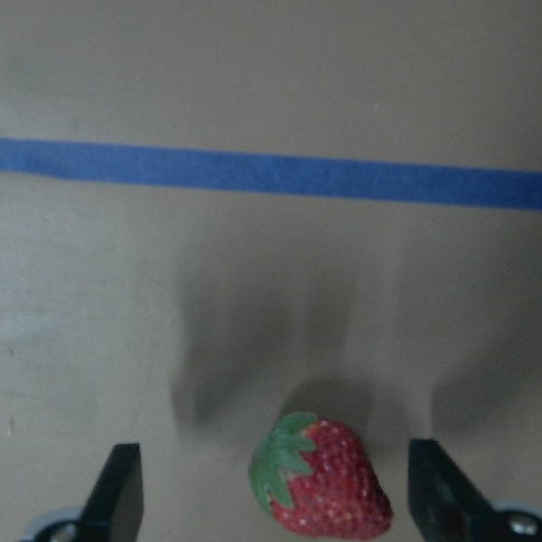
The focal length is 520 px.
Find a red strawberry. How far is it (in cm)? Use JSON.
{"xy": [313, 479], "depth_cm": 13.4}
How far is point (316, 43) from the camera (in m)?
0.125
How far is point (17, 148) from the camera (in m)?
0.137
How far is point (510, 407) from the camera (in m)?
0.155
